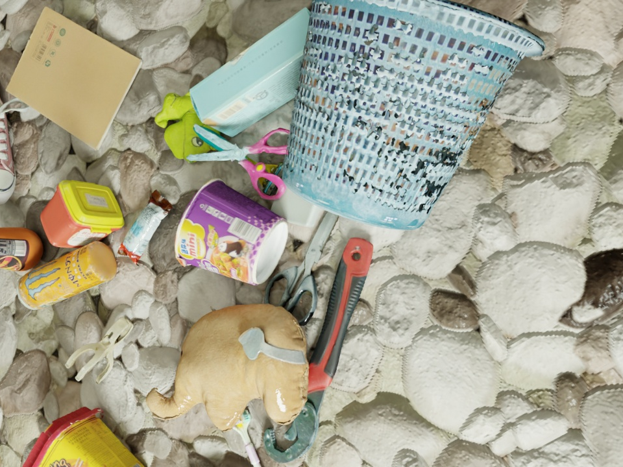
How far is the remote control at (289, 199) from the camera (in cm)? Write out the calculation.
Edge pixels: (280, 118), (315, 227)
Actual span across the line of sight ≈ 13.3 cm
Span in pixels = √((315 - 280)² + (227 - 118)²) = 114 px
Focal length ≈ 600 px
Distance = focal length × actual span / span in pixels = 600 × 13.3 / 114 = 70.0 cm
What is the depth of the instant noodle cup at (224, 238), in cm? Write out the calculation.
Edge pixels: (183, 212), (275, 268)
Actual span across the line of sight ≈ 12.5 cm
Span in pixels = √((275 - 183)² + (268 - 212)²) = 108 px
Distance = focal length × actual span / span in pixels = 600 × 12.5 / 108 = 69.4 cm
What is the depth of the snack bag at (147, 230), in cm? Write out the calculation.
Edge pixels: (163, 196), (126, 256)
Actual span across the line of sight ≈ 9.5 cm
Span in pixels = √((163 - 126)² + (256 - 196)²) = 70 px
Distance = focal length × actual span / span in pixels = 600 × 9.5 / 70 = 81.4 cm
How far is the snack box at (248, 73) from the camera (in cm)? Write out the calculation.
Edge pixels: (192, 105), (309, 22)
Actual span across the line of sight ≈ 17.0 cm
Span in pixels = √((309 - 192)² + (105 - 22)²) = 143 px
Distance = focal length × actual span / span in pixels = 600 × 17.0 / 143 = 71.3 cm
